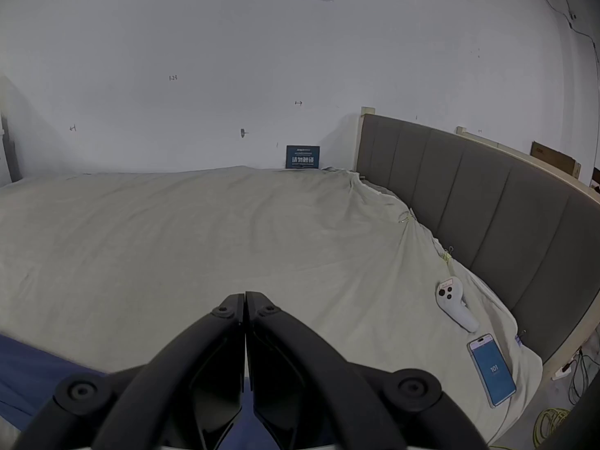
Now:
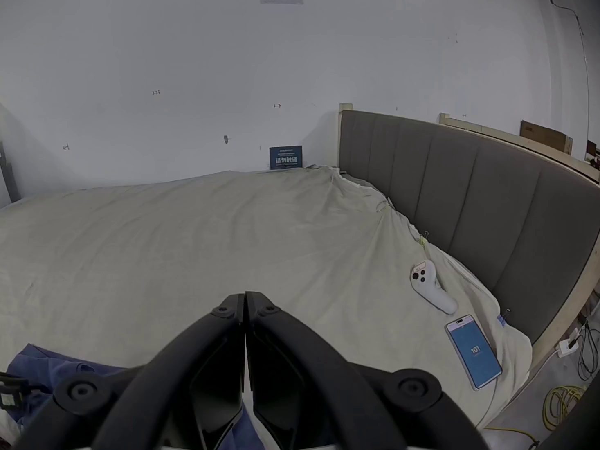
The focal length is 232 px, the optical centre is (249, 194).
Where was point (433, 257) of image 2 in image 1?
[457, 273]
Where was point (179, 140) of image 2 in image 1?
[193, 129]
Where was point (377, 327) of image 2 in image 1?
[406, 343]
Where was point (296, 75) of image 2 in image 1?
[320, 73]
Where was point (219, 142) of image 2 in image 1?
[234, 136]
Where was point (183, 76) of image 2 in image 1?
[203, 63]
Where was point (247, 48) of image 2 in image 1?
[272, 41]
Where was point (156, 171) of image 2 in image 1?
[167, 160]
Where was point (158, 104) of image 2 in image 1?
[174, 90]
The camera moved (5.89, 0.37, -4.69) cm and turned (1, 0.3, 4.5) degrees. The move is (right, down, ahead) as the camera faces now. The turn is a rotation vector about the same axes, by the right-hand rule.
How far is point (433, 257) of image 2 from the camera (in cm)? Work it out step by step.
Same point in image 1: (457, 273)
Lens distortion: too large to triangulate
Depth by eye ≈ 41.3 cm
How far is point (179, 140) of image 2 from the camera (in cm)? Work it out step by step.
Same point in image 1: (193, 129)
Lens distortion: small
Corrected for the turn = (193, 129) rotated by (-1, -0.3, -4.5) degrees = (187, 138)
Parallax in x = 187 - 179 = 8 px, too small to triangulate
Depth by eye ≈ 114.7 cm
